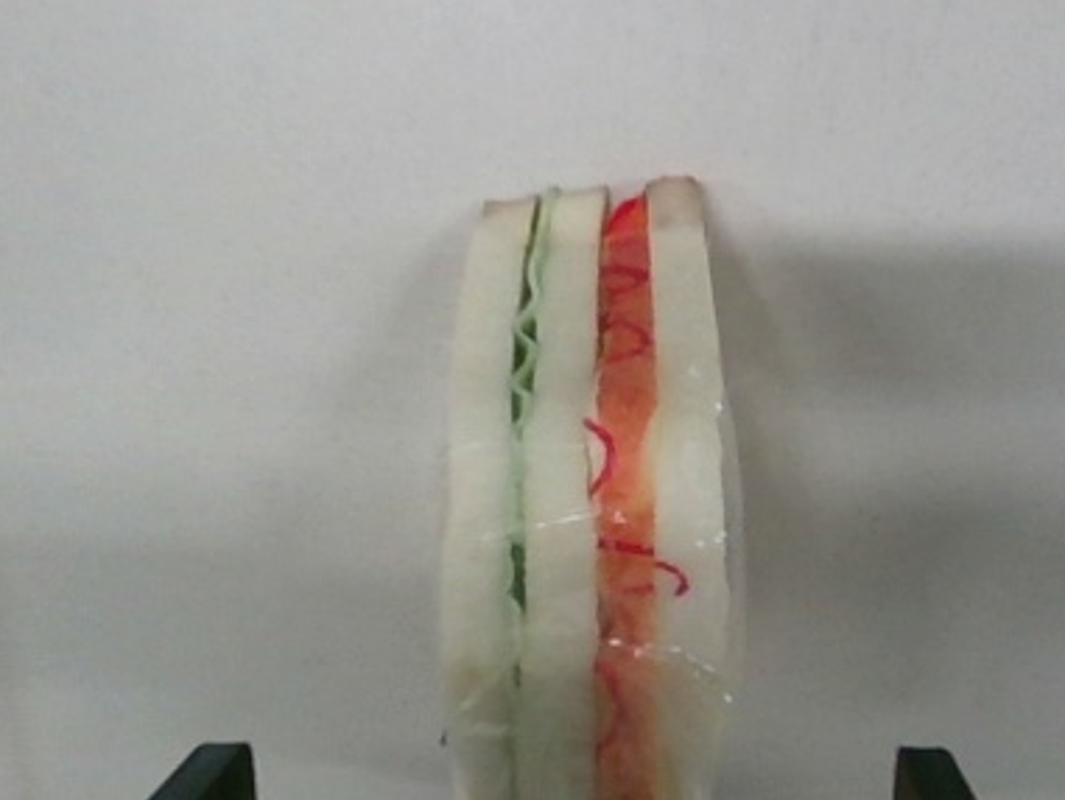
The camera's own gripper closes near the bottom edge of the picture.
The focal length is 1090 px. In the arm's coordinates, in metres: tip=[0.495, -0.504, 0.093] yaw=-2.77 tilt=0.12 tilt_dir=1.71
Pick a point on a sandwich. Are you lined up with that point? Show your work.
Sandwich: at (591, 600)
Where the gripper would land: (584, 761)
Gap right in the image ≈ 0.001 m
Gap up in the image ≈ 0.023 m
Image right, in the arm's axes = (cos(yaw), sin(yaw)) = (cos(-2.77), sin(-2.77)) = (-0.932, -0.363)
Image up, in the arm's axes = (-sin(yaw), cos(yaw)) = (0.363, -0.932)
Move = gap right * image right + gap up * image up = 0.001 * (-0.932, -0.363) + 0.023 * (0.363, -0.932) = (0.007, -0.022) m
New position = tip + move = (0.495, -0.504) + (0.007, -0.022) = (0.502, -0.526) m
Distance to move = sqrt(0.007^2 + (-0.022)^2) = 0.023 m
Lined up (within 0.02 m)? 0.023 >= 0.02, so no
